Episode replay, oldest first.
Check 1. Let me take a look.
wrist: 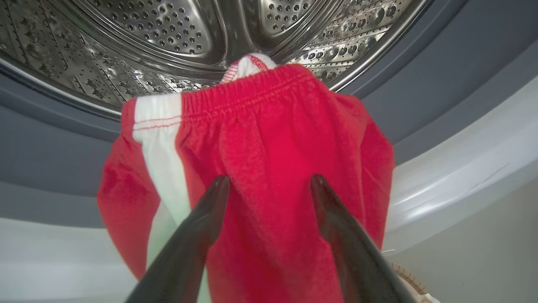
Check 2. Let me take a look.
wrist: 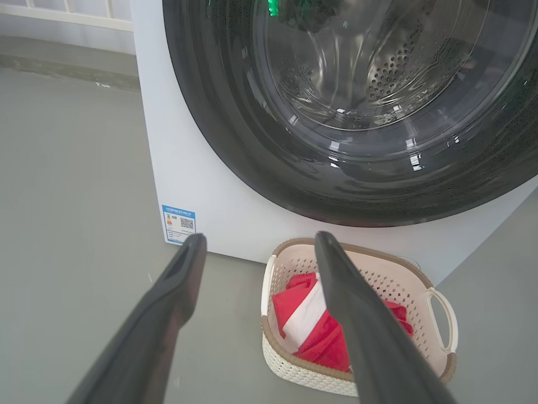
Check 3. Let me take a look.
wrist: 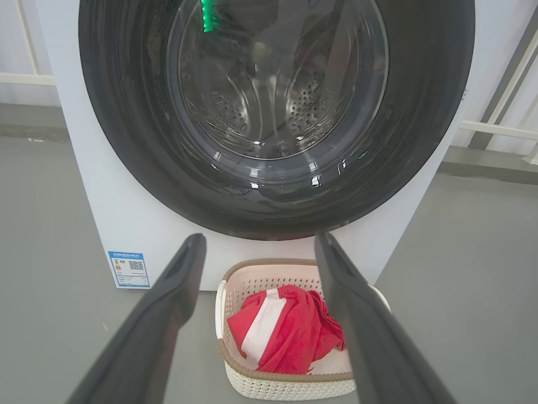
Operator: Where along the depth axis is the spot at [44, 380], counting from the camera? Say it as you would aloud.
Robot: Four hundred fifty-five millimetres.
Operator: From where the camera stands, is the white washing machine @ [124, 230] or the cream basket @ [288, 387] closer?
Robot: The cream basket.
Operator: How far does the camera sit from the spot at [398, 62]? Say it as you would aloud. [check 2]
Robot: Three hundred forty-three millimetres.
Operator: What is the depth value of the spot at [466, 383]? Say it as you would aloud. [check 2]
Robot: Four hundred ninety-three millimetres.
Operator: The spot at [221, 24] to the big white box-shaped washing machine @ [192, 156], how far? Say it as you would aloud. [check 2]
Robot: Two hundred three millimetres.
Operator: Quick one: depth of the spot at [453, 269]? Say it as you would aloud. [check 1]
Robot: Four hundred twelve millimetres.
